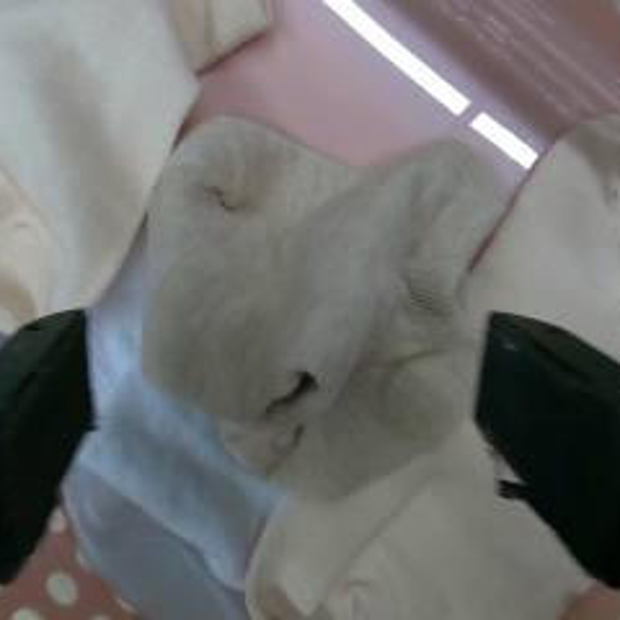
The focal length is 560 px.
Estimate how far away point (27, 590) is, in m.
0.14
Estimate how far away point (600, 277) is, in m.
0.15
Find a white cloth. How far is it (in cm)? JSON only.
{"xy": [308, 251], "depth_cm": 12.1}
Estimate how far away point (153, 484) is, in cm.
14.2
